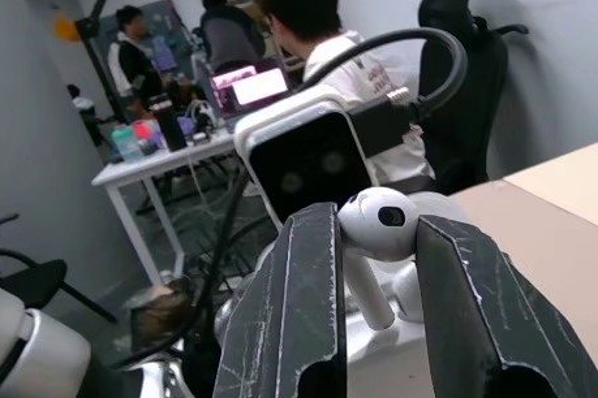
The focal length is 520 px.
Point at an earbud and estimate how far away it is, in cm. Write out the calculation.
Location: (379, 219)
Endpoints: (378, 187), (378, 259)
Size in pixels = 259 - 187 = 72 px
Actual size ≈ 1.5 cm
Depth = focal length · actual size / size in pixels = 520 · 1.5 / 72 = 10.8 cm
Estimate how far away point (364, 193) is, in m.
0.105
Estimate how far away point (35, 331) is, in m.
0.287
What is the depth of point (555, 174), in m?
0.739
